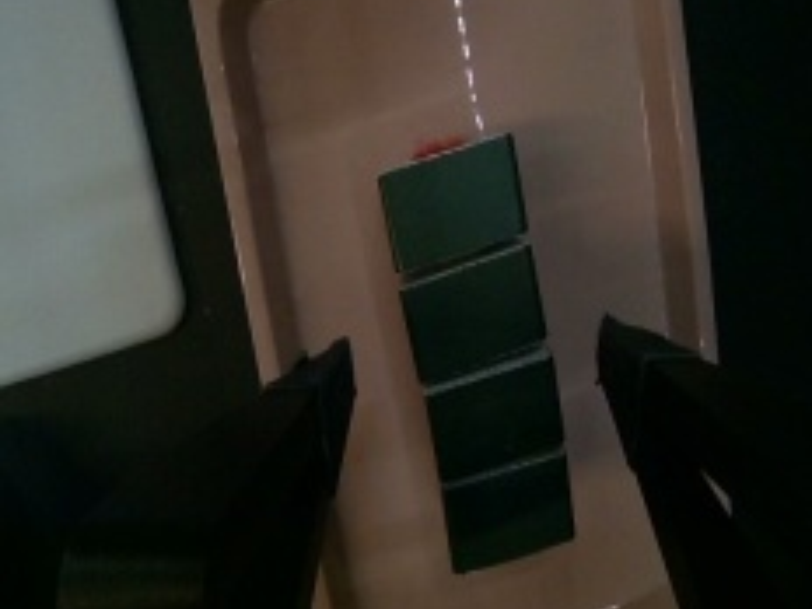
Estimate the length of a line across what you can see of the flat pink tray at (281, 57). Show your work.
Physical size ≈ 15.4 cm
Opposite edges: (249, 315), (709, 264)
Size in the image = √((709 - 249)² + (315 - 264)²) = 463 px
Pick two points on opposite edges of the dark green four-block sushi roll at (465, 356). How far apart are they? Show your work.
Physical size ≈ 3.5 cm
Opposite edges: (415, 366), (543, 343)
Size in the image = √((543 - 415)² + (366 - 343)²) = 130 px
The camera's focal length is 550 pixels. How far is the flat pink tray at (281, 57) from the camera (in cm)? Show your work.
Distance from the camera = focal length · physical size / size in the image = 550 · 15.4 / 463 = 18.3 cm
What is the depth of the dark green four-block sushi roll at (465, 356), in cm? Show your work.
Distance from the camera = focal length · physical size / size in the image = 550 · 3.5 / 130 = 14.8 cm
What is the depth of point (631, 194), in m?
0.193
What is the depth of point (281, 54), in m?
0.174
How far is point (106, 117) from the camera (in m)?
0.168
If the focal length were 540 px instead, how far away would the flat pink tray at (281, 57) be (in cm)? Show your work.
Distance from the camera = focal length · physical size / size in the image = 540 · 15.4 / 463 = 18.0 cm
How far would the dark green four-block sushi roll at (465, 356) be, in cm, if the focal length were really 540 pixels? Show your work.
Distance from the camera = focal length · physical size / size in the image = 540 · 3.5 / 130 = 14.5 cm
